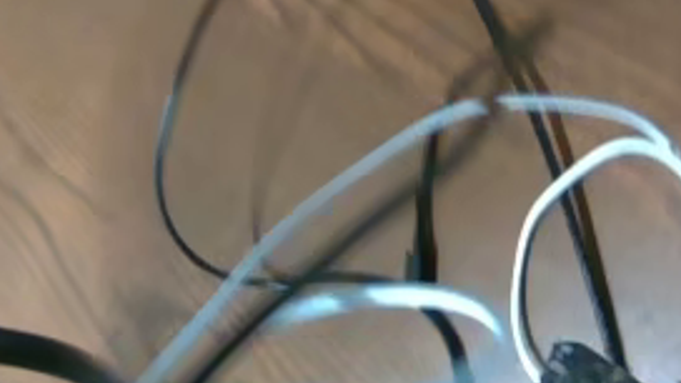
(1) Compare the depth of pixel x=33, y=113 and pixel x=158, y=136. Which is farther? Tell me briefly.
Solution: Pixel x=33, y=113.
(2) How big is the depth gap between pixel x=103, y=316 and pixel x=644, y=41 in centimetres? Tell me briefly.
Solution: 22.7 cm farther.
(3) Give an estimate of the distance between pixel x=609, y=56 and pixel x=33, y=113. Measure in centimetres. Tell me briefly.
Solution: About 48.6 cm apart.
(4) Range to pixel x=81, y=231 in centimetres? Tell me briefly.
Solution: Around 60.2 cm.
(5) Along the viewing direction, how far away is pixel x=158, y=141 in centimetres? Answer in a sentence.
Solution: The camera is 54.8 cm from pixel x=158, y=141.
